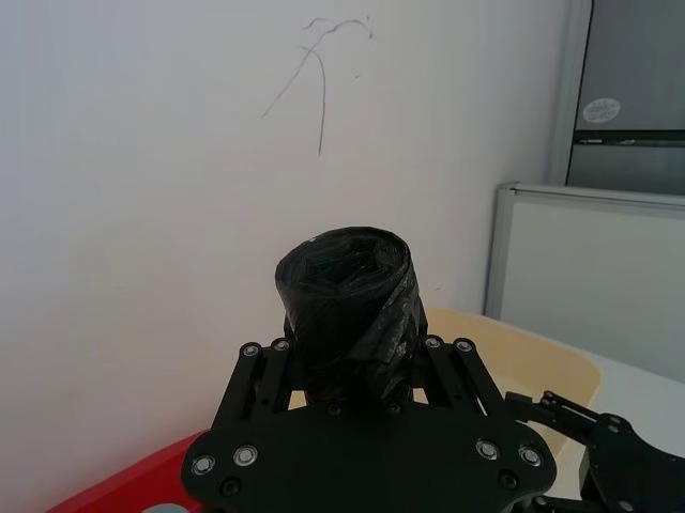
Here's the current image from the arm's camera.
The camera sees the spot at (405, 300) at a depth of 141 millimetres.
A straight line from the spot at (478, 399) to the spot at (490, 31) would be 635 millimetres long.
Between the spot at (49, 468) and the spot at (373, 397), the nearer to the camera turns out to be the spot at (373, 397).
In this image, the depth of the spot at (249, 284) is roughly 433 millimetres.
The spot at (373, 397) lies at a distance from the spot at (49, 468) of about 335 millimetres.
